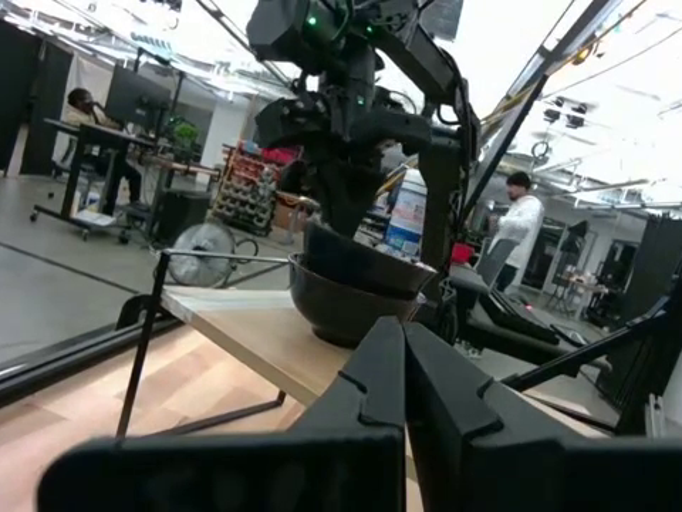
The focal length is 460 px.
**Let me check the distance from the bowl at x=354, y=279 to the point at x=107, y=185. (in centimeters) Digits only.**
226.0

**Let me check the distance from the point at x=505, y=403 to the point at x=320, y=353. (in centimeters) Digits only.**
28.5

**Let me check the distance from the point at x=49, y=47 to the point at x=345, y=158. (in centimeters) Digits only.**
303.4

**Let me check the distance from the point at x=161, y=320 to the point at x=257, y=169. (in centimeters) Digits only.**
206.7

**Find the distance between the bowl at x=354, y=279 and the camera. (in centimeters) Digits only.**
34.2

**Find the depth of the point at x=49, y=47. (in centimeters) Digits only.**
269.7

